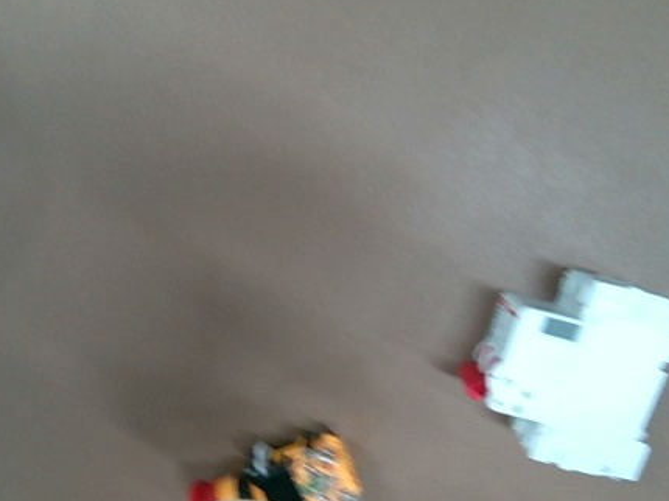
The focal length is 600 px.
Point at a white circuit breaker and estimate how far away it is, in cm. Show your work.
Location: (591, 369)
Edges: (538, 459), (614, 282)
Size in the image = sqrt((614 - 538)**2 + (459 - 282)**2) = 193 px
Actual size ~ 7.6 cm
Depth = focal length * actual size / size in the image = 600 * 7.6 / 193 = 23.6 cm
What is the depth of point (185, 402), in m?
0.299
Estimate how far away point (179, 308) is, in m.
0.287
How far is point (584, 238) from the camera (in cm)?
25.4
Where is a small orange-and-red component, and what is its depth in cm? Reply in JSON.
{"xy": [302, 476], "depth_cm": 27.2}
